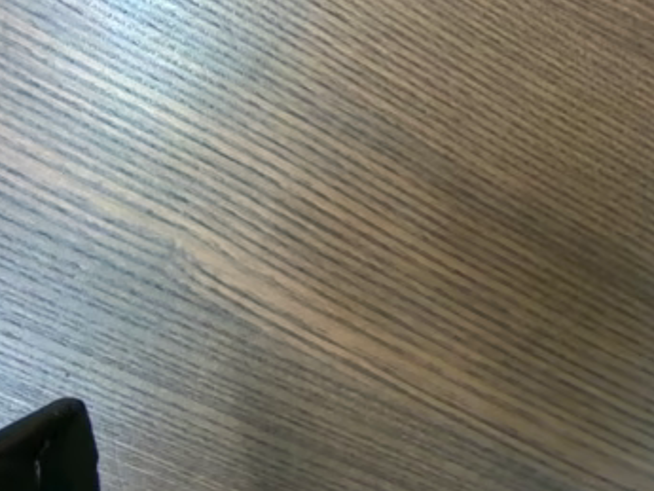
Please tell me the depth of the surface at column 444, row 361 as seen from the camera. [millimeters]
Maybe 152 millimeters.

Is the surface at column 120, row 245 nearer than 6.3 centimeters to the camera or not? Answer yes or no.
No.

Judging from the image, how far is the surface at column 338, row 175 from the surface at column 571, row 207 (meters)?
approx 0.057 meters

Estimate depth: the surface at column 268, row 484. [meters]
Somewhere near 0.159 meters.

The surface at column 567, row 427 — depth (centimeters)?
I'd estimate 15.3 centimeters.

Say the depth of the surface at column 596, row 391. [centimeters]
Maybe 15.1 centimeters.

